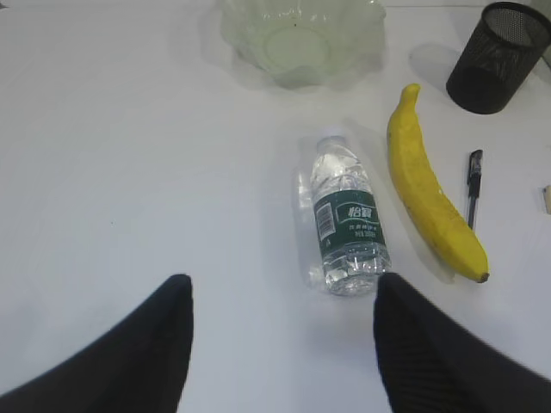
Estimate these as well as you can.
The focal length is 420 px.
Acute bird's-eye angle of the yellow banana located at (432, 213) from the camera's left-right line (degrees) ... 75 deg
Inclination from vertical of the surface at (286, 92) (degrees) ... 90 deg
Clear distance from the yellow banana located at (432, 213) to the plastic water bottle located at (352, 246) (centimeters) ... 4.6 cm
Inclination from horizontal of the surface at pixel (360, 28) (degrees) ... 43 deg
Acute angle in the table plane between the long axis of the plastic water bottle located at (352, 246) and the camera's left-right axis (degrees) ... 84 deg
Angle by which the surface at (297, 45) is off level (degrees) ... 2 deg
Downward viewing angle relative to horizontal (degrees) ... 59 deg
